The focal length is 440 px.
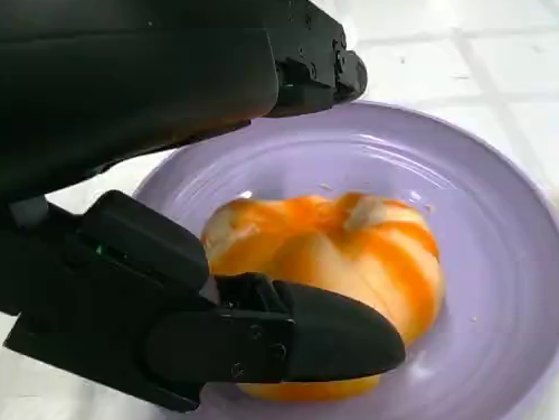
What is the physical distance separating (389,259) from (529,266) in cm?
7.5

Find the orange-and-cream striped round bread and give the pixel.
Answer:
(330, 264)

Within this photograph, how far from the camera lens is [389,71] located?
0.329 metres

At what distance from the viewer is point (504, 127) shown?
0.275 metres

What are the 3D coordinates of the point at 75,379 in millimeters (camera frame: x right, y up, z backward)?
(-86, -72, -184)

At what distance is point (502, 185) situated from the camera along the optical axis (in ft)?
0.703

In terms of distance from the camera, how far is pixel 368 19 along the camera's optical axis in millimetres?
389

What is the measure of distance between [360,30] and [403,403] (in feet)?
1.016

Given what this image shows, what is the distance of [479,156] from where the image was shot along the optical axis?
0.225 m

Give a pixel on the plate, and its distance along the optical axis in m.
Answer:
(503,294), 0.188 m

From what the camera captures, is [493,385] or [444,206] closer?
[493,385]

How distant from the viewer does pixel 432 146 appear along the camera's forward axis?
0.238m

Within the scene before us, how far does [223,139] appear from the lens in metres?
0.249

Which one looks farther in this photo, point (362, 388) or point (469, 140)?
point (469, 140)

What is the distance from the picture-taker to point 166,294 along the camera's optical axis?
0.091 metres

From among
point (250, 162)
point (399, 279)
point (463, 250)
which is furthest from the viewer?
point (250, 162)

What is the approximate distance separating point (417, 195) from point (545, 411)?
0.113 metres

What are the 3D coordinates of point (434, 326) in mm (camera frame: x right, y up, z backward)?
(65, -49, -183)

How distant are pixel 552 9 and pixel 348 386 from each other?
15.25 inches
